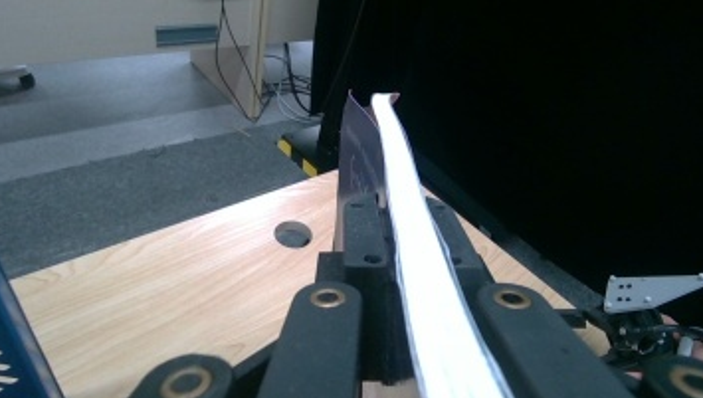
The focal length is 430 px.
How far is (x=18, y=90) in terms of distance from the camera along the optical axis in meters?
1.65

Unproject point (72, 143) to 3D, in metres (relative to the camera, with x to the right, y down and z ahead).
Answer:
(-0.981, -0.195, 1.496)

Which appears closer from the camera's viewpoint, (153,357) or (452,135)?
(153,357)

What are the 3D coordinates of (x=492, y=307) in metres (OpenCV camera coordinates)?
(0.022, 0.017, 0.068)

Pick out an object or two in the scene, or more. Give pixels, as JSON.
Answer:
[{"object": "red magazine", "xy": [406, 266]}]

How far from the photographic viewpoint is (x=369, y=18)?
150.8 cm

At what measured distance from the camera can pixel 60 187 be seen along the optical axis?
1.33 m

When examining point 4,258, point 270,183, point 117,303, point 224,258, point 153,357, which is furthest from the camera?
point 270,183

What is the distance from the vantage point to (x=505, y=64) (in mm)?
1360

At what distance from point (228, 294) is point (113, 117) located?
1.49 metres

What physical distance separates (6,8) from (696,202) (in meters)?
1.82

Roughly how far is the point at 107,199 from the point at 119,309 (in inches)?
41.59

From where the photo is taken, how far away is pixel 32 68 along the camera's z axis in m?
1.79

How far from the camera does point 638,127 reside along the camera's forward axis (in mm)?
1096

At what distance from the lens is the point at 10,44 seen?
3.845 ft

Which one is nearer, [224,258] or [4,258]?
[224,258]

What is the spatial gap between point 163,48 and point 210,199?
1.757ft

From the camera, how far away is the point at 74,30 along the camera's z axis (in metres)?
1.25
